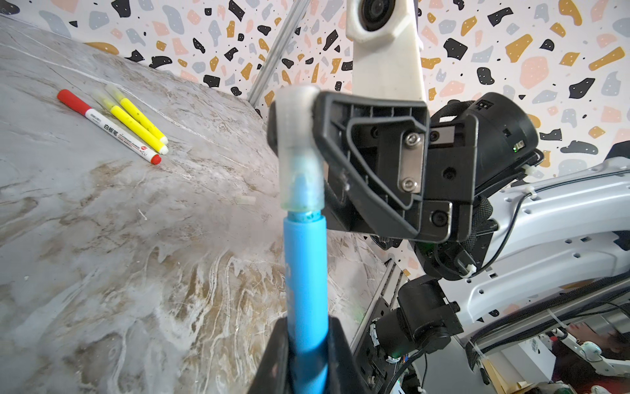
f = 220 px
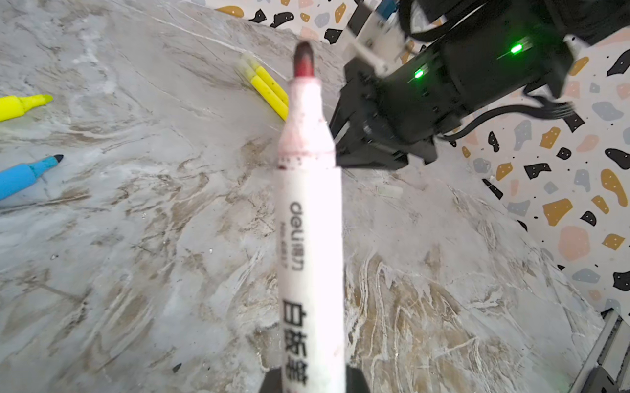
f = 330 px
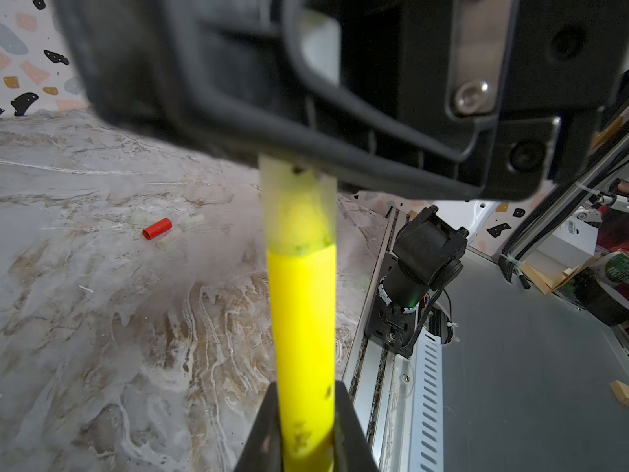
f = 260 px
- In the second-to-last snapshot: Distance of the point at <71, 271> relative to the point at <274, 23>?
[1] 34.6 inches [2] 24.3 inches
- 2
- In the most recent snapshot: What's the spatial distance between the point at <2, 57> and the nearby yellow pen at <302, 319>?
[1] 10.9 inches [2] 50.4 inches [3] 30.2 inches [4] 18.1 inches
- 3
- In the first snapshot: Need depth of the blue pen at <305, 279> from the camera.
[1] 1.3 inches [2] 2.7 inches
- 2
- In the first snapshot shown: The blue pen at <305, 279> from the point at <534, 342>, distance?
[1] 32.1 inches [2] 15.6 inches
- 1
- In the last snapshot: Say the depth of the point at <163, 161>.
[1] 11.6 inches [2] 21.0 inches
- 2
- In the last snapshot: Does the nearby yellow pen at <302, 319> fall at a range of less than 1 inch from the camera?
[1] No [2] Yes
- 1
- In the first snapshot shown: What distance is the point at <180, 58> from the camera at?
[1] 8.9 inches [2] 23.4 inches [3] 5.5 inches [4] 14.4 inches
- 2
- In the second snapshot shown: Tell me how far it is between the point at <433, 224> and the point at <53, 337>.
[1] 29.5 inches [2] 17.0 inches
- 2
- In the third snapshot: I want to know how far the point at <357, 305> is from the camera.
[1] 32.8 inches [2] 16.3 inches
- 2
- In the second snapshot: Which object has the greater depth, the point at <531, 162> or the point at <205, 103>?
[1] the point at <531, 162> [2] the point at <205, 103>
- 1
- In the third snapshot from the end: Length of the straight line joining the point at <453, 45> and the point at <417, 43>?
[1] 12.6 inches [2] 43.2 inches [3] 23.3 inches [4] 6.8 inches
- 3
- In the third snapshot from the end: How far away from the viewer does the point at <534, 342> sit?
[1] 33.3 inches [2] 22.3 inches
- 2
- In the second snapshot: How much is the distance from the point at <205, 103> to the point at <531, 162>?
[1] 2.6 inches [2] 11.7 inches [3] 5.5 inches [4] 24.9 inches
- 4
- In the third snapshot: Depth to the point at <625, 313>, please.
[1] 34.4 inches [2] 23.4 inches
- 2
